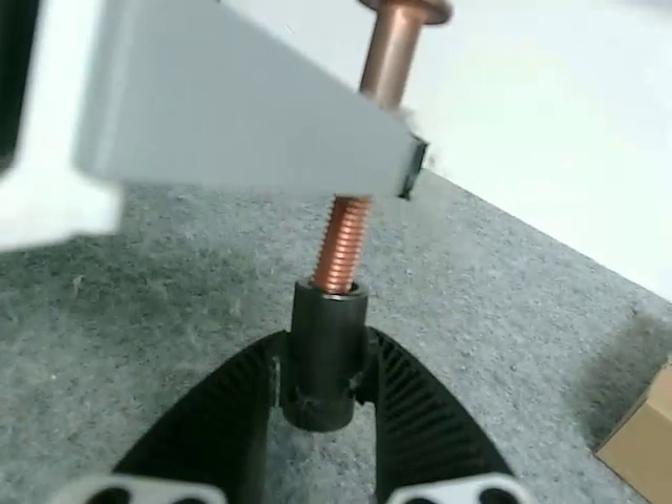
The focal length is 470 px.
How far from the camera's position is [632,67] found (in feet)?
1.262

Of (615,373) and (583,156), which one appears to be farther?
(583,156)

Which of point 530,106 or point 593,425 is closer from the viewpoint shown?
point 593,425

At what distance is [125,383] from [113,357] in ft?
0.060

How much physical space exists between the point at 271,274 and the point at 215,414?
231 millimetres

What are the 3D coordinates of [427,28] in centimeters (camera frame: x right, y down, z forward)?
(8.2, -23.0, 48.9)

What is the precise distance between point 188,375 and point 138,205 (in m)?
0.163

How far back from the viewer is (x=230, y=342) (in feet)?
0.869

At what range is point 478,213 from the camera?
470 millimetres

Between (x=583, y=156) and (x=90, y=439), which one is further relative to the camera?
(x=583, y=156)

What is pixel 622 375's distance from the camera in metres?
0.321

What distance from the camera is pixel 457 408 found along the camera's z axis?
96 mm

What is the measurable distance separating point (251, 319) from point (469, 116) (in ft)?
1.081

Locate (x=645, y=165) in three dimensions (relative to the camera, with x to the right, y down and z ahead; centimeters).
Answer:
(25.0, -7.3, 40.0)

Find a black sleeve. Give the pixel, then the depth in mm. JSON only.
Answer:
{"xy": [322, 353], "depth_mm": 115}

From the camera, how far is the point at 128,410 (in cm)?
22.0

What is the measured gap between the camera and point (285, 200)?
0.406 m

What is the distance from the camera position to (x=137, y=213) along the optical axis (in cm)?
34.2
